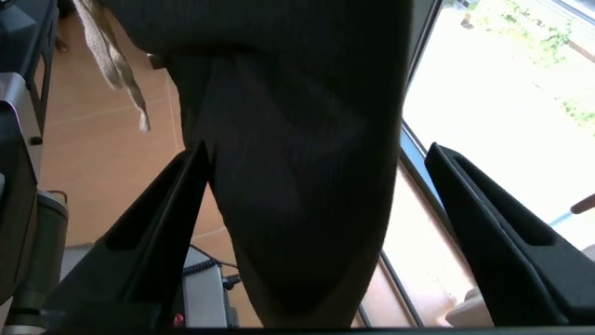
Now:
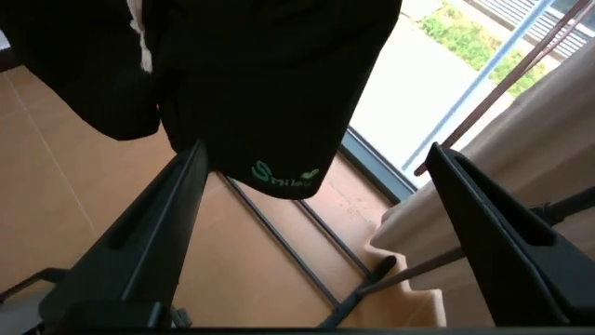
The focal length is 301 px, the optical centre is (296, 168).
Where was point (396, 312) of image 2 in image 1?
out of view
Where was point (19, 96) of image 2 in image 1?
[166, 88]
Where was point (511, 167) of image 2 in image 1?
out of view
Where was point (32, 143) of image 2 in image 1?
[161, 126]
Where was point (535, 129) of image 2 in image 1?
out of view
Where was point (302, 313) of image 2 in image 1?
out of view
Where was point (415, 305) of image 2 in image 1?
out of view
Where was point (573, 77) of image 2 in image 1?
out of view
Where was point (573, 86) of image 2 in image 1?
out of view
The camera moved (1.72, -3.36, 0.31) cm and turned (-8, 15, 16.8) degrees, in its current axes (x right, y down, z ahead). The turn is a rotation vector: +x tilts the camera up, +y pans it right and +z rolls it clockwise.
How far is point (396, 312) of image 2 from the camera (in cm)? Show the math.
Match in image 1: out of view, so can't triangulate
Depth by eye ≈ 104.0 cm
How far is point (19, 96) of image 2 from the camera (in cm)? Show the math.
Match in image 1: (166, 88)
Lens distortion: too large to triangulate
Depth by eye ≈ 126.0 cm
